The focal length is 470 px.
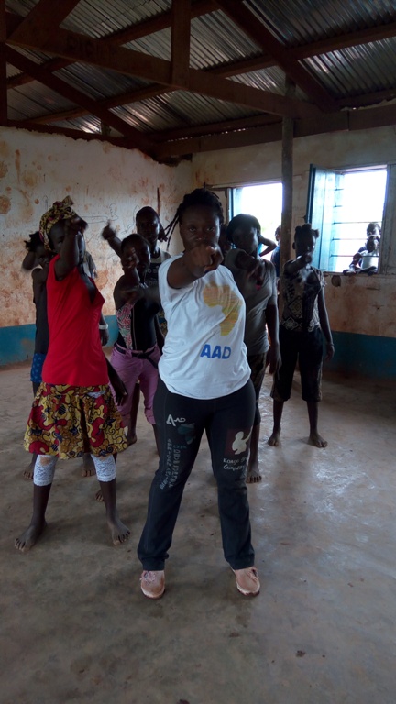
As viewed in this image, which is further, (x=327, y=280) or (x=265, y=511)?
(x=327, y=280)

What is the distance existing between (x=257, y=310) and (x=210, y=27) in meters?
3.80

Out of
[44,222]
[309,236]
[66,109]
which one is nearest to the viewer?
[44,222]

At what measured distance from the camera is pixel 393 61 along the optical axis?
14.5 ft

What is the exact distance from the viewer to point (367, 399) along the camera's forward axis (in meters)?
4.43

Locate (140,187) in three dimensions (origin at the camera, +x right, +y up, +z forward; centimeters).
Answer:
(-80, 229, 654)

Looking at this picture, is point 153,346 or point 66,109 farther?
point 66,109

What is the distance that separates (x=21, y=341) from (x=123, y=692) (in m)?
4.71

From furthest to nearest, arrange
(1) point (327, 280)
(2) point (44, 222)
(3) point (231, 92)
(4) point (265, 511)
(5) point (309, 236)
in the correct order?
1. (1) point (327, 280)
2. (3) point (231, 92)
3. (5) point (309, 236)
4. (4) point (265, 511)
5. (2) point (44, 222)

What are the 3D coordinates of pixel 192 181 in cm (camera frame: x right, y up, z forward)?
(-9, 255, 700)

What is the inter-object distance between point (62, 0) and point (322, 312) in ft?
8.89

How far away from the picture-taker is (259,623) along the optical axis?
1682mm

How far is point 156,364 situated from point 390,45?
3790 millimetres

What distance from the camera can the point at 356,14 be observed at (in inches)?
158

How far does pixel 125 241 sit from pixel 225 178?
4.55 metres

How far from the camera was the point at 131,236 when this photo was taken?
234 centimetres

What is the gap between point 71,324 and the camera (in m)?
1.91

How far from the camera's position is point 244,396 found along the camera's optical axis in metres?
1.66

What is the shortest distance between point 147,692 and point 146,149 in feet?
21.1

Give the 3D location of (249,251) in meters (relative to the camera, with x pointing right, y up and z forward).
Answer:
(0.25, 0.49, 2.31)

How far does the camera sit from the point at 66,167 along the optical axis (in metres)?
5.69

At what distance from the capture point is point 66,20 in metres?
5.24

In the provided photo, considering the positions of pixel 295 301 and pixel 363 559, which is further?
pixel 295 301
